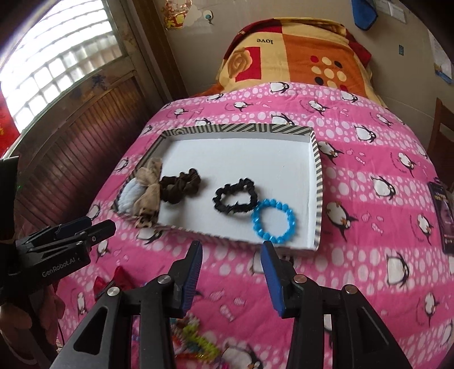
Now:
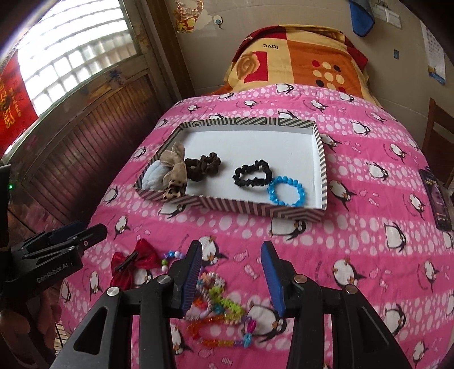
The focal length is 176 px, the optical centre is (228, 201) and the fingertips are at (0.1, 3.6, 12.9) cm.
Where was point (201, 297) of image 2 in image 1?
[175, 335]
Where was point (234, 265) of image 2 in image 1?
[210, 304]
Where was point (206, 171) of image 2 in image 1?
[185, 191]
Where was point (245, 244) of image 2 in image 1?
[222, 282]
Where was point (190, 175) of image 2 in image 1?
[166, 197]
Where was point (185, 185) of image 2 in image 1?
[157, 212]
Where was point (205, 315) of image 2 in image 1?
[180, 352]
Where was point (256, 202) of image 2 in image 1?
[233, 239]
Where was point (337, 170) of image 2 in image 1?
[337, 188]
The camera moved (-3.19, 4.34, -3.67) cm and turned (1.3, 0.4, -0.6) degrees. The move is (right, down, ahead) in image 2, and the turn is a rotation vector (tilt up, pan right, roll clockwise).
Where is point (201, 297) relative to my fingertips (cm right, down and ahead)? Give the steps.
Same point in image 1: (175, 335)
Lens distortion: too large to triangulate
Estimated depth ≈ 19.4 cm
Right of the camera ≈ -3.4 cm
Down from the camera ≈ 12.0 cm
From the fingertips = (right, down, depth) − fingertips = (-3.4, 12.0, 19.4) − (0.1, 3.6, 12.9) = (-3.5, 8.4, 6.5) cm
Would closing now pinch that exact spot? no
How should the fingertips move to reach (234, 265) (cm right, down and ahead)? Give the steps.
Same point in image 1: (210, 304)
Lens distortion: too large to triangulate
Estimated depth ≈ 21.5 cm
Right of the camera ≈ 0.8 cm
Down from the camera ≈ 8.3 cm
From the fingertips = (right, down, depth) − fingertips = (0.8, 8.3, 21.5) − (0.1, 3.6, 12.9) = (0.7, 4.7, 8.6) cm
Would closing now pinch that exact spot? no
